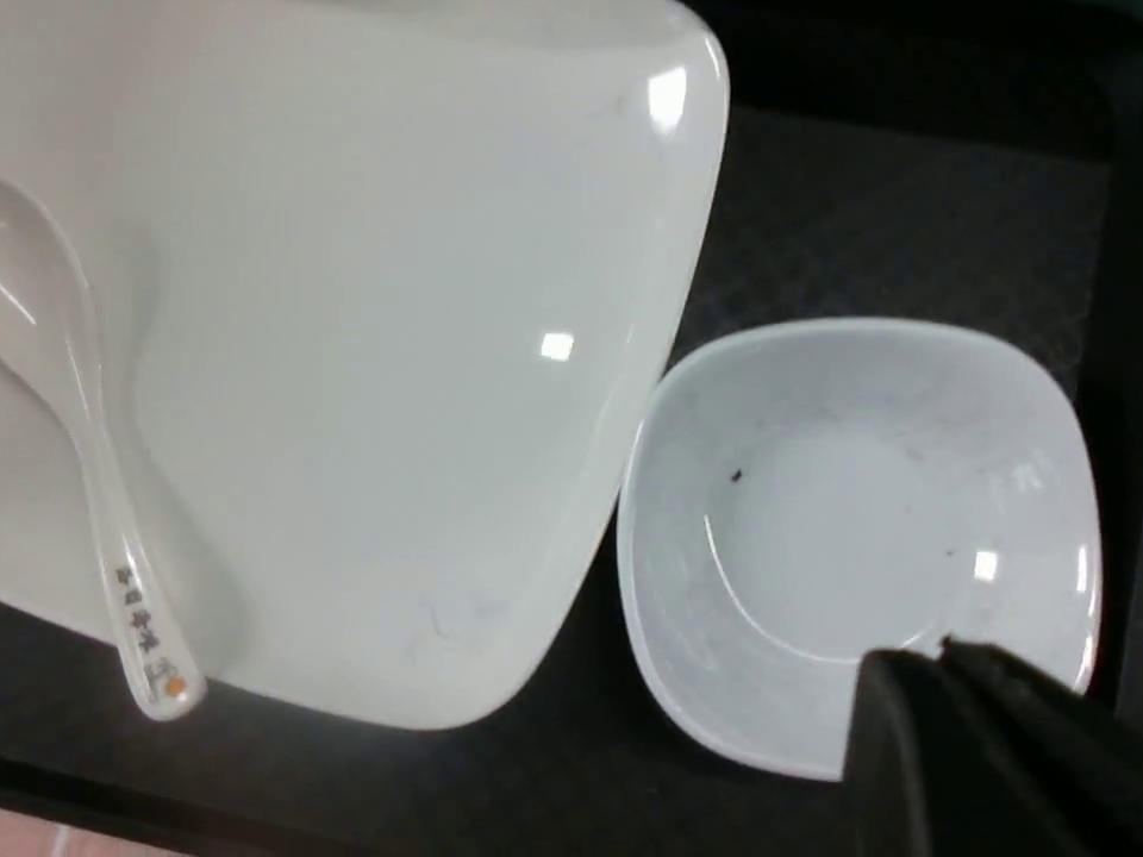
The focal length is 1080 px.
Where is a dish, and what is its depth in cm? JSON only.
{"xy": [847, 524], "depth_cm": 32.3}
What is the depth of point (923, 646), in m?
0.315
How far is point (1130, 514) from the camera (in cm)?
30.3
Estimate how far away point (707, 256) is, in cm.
33.8
